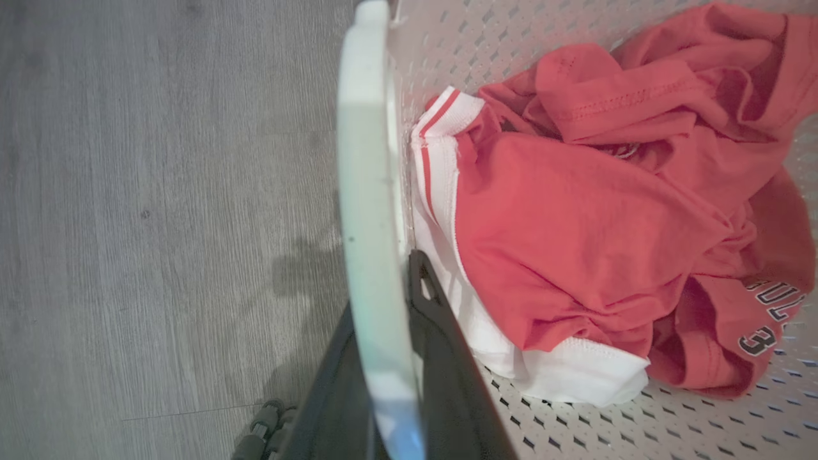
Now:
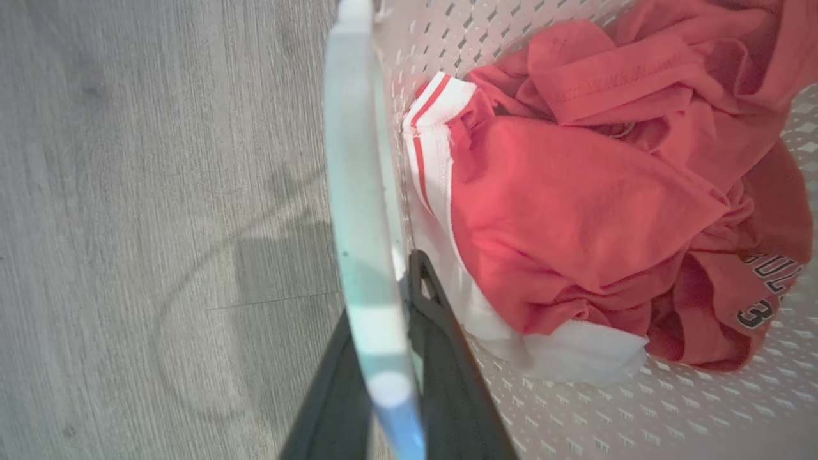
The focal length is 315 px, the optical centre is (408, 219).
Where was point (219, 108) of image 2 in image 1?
[266, 21]
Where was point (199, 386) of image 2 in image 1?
[239, 184]
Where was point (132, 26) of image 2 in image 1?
out of view
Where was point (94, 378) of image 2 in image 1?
[169, 178]
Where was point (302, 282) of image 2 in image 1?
[309, 122]
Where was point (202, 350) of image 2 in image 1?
[243, 161]
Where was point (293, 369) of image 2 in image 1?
[299, 176]
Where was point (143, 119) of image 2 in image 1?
[221, 25]
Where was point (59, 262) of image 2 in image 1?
[158, 104]
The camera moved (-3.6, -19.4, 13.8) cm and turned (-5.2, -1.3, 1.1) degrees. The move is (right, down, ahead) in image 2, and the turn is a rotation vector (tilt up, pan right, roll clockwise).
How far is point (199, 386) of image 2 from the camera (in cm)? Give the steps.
In image 1: (239, 184)
Lens distortion: small
Corrected for the turn = (239, 184) rotated by (5.2, 1.3, -1.1) degrees = (245, 158)
Parallax in y = 158 − 386 = -228 px
Pixels from centre = 158 − 219 = -61 px
Depth = (focal length × move down − pixels from centre × move ahead) / parallax = (315 × (-19.4) − (-61) × 13.8) / (-228) = (-6111 − (-841.8)) / (-228) = -5269.2 / (-228) = 23.1 cm
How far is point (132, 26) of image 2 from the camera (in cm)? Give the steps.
In image 1: out of view, so can't triangulate
Depth by eye ≈ 21.2 cm
